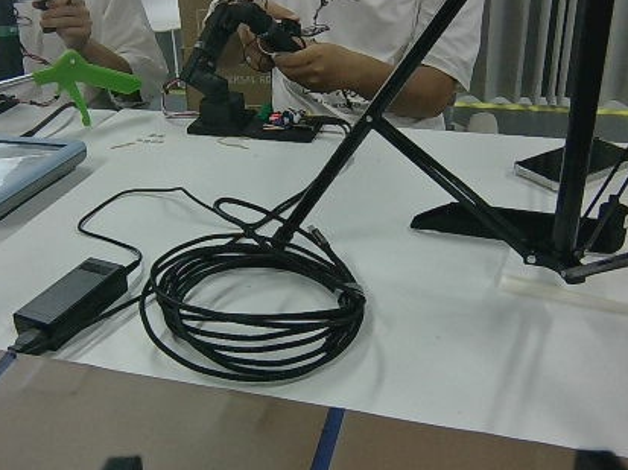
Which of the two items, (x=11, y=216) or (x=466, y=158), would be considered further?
(x=466, y=158)

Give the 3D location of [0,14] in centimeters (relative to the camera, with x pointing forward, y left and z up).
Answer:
(113.0, 50.9, 35.8)

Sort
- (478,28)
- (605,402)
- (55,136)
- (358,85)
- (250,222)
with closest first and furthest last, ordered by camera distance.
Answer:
1. (605,402)
2. (250,222)
3. (55,136)
4. (358,85)
5. (478,28)

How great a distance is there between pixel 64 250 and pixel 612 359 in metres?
0.565

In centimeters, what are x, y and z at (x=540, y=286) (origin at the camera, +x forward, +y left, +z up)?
(69.0, -21.9, -5.0)

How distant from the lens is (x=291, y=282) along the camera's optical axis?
0.714 meters

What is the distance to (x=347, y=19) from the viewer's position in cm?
138.9

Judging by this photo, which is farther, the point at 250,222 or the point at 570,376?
the point at 250,222

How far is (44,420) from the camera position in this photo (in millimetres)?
447

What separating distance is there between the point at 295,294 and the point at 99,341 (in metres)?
0.188

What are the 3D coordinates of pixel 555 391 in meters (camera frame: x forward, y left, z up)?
(0.570, -0.192, -0.124)

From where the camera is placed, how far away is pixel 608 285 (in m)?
0.686

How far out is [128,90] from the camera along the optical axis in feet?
3.707

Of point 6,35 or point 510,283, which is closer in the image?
point 510,283

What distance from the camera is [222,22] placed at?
46.21 inches

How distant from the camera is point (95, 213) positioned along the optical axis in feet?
2.817

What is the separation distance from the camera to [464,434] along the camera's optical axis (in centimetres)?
42.8

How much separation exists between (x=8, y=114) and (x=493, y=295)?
888 millimetres

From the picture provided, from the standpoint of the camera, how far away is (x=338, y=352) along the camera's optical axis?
609 millimetres

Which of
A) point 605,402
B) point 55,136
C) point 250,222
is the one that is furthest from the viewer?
point 55,136

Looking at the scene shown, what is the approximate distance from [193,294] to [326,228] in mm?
187

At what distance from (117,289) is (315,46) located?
2.549 feet

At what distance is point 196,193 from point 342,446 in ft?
1.758
